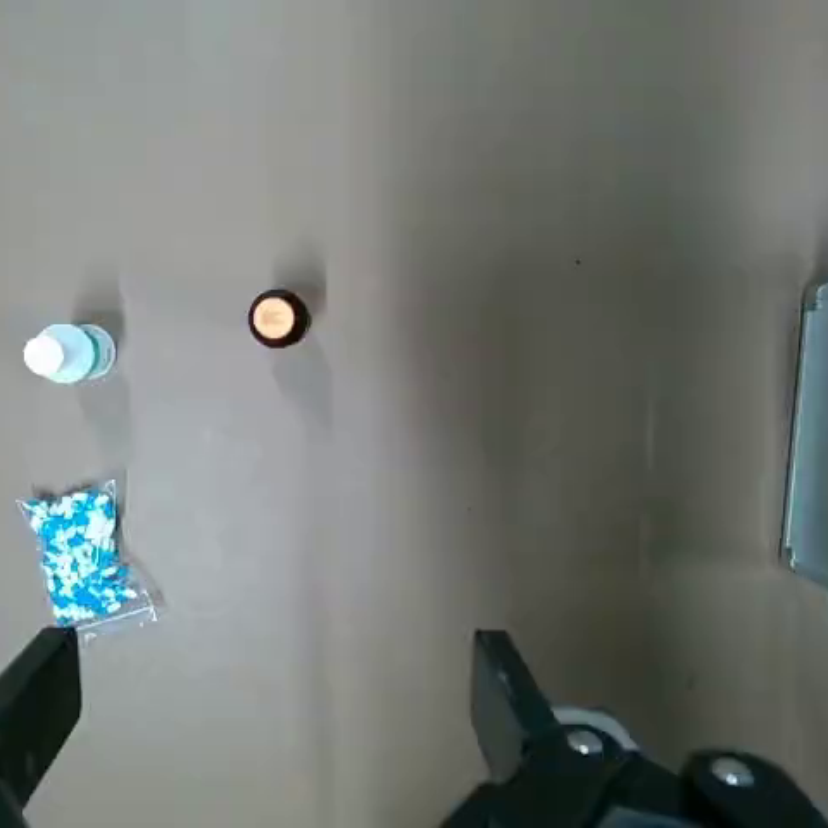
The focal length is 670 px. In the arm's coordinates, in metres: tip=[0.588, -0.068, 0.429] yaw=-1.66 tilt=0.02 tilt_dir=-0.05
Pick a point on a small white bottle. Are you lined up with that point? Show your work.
Small white bottle: pixel (68, 354)
Where the gripper would land: (314, 429)
Offset right in the picture ≈ -0.182 m
Offset up in the picture ≈ 0.066 m
Picture right, in the arm's axes = (cos(yaw), sin(yaw)) = (cos(-1.66), sin(-1.66)) = (-0.089, -0.996)
Picture up, in the arm's axes = (-sin(yaw), cos(yaw)) = (0.996, -0.089)
Move = offset right * picture right + offset up * picture up = -0.182 * (-0.089, -0.996) + 0.066 * (0.996, -0.089) = (0.082, 0.175) m
Target = tip + move = (0.588, -0.068) + (0.082, 0.175) = (0.670, 0.107) m
Length of the move = sqrt(0.082^2 + 0.175^2) = 0.193 m
Lined up (within 0.02 m)? 0.193 >= 0.02, so no
